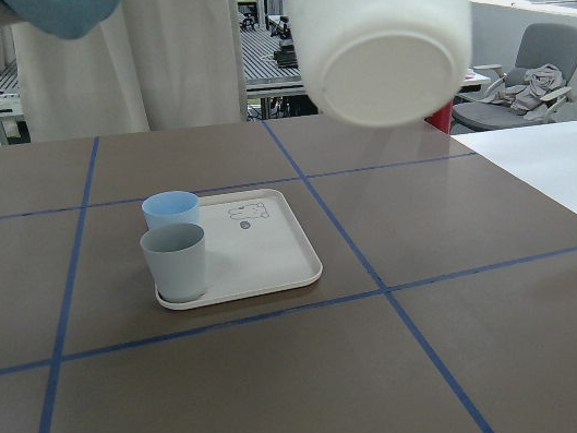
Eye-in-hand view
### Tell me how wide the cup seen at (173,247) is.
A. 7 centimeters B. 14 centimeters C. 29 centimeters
A

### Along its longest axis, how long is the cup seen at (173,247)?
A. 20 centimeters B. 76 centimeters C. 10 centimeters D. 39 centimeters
C

